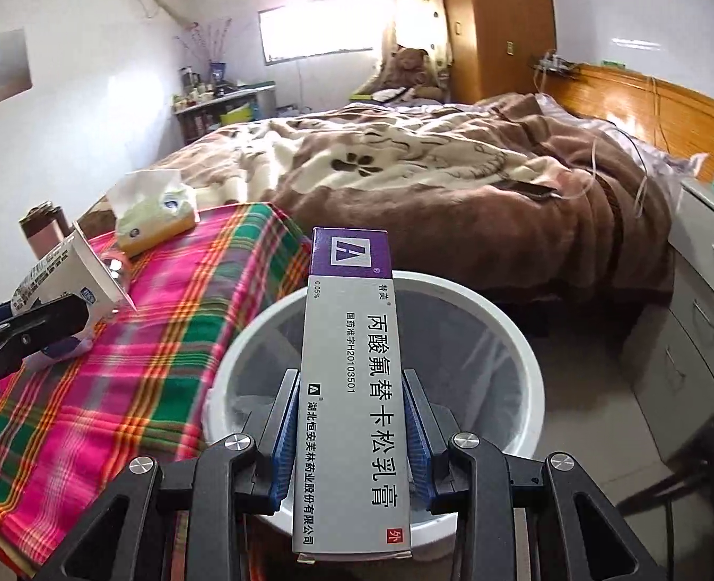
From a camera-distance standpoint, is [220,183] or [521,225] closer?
[521,225]

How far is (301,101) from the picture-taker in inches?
92.82

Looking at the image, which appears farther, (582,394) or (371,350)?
(582,394)

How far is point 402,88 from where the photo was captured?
2.079 m

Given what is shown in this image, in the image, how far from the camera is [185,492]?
60mm

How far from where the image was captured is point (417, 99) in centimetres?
205.1

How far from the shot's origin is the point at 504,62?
144.0cm

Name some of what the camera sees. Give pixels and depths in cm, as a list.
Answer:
- cup [73,276]: 11.2 cm
- white trash bin [519,351]: 21.9 cm

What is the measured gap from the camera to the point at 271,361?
28.1 centimetres

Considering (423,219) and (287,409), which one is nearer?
(287,409)

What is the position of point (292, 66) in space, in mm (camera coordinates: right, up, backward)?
(-507, 1835, -2184)

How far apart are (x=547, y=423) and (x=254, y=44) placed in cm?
300.8

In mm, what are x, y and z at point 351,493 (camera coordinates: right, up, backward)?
(-1, -59, -82)

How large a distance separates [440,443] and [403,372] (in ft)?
0.118

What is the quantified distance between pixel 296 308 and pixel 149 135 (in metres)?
2.270

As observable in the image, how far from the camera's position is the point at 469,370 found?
0.283m

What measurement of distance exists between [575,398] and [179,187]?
0.994m

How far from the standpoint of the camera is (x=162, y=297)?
1.061ft
